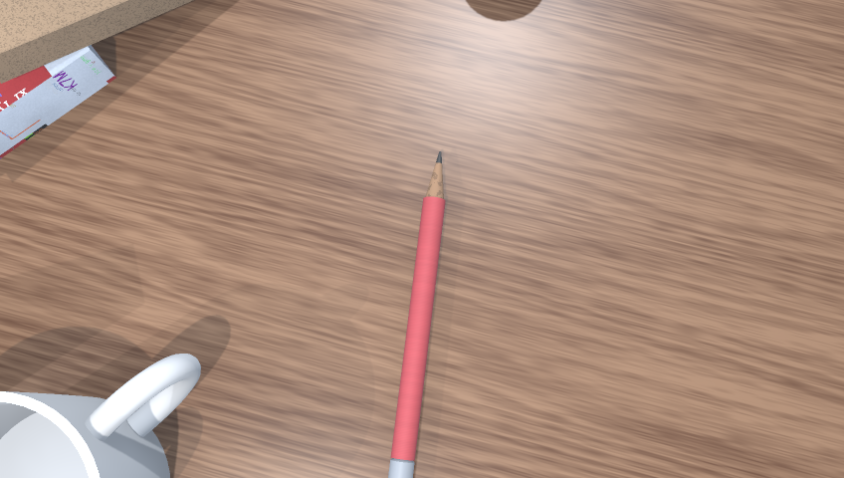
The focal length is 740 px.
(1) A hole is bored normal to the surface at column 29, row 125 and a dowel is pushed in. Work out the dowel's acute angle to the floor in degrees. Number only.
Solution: 0
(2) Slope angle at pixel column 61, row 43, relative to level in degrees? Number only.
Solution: 90
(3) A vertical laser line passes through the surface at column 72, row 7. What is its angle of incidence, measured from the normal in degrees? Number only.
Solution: 18
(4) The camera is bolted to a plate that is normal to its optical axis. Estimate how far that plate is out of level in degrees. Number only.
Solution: 13
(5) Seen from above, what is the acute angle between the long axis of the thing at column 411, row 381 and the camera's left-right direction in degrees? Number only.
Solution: 83
